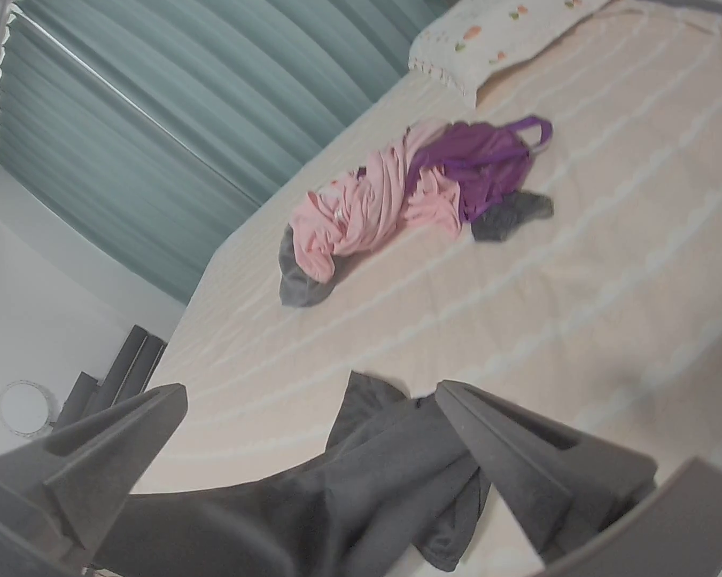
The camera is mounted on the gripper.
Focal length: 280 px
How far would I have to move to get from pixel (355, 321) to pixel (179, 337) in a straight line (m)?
1.034
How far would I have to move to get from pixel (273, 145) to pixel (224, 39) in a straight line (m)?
0.665
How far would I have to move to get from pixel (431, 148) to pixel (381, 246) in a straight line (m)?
0.168
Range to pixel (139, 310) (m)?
2.159
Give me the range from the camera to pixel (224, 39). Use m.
0.938
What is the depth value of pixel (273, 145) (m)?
1.428
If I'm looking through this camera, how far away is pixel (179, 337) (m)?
1.049
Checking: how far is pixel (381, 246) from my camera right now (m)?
0.449
